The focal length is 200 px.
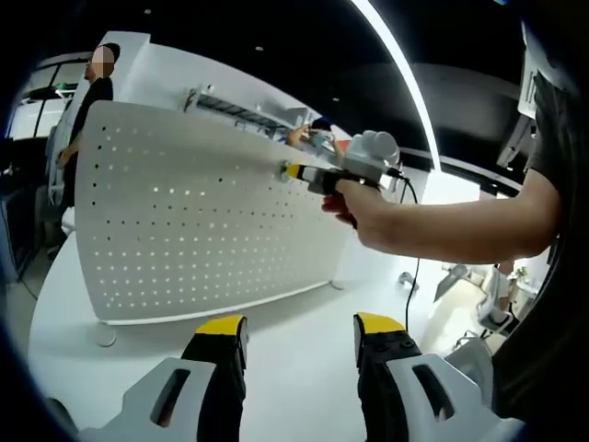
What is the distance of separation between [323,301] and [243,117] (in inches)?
108.31

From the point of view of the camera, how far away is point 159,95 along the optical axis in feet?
5.277

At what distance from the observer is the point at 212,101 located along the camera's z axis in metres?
1.851

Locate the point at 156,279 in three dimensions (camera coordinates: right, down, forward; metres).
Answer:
(-0.241, 0.093, 0.262)

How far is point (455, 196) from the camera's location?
4073mm

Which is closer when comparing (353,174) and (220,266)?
(353,174)

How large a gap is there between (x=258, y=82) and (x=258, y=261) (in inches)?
123.76

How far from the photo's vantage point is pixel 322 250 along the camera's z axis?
0.575 m

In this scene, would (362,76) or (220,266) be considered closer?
(220,266)

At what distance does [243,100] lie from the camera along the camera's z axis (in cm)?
245.3

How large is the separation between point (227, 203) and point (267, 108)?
3094mm

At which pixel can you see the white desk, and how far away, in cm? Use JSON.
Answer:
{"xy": [304, 341], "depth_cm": 36.8}

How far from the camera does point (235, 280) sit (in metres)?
0.385

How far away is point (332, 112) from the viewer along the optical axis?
3403 millimetres

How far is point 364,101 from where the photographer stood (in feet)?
9.017

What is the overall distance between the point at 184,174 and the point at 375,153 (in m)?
0.274

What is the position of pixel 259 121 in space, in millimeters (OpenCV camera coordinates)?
(-575, -1539, 2576)

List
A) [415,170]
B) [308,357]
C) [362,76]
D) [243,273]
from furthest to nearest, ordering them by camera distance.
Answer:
[415,170]
[362,76]
[243,273]
[308,357]
